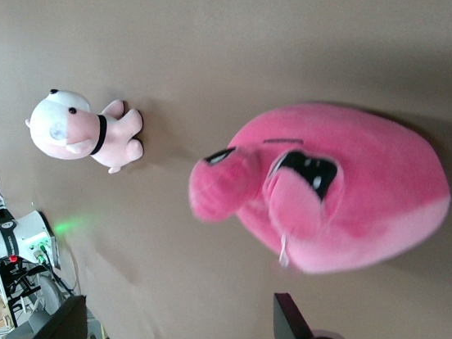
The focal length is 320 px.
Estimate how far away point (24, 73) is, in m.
0.928
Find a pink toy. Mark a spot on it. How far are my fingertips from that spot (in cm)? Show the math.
Where the fingertips would meet: pixel (180, 299), depth ≈ 16.4 cm
Pink toy: pixel (340, 188), depth ≈ 20.7 cm
Ahead = object depth - fingertip depth = 20.7 - 16.4 = 4.3 cm
Right of the fingertips ≈ 10.2 cm
Down from the fingertips ≈ -5.7 cm
Total distance = √(ahead² + right² + down²) = √(4.3² + 10.2² + (-5.7)²) = 12.5 cm
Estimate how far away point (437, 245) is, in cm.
29.5
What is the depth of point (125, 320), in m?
0.909
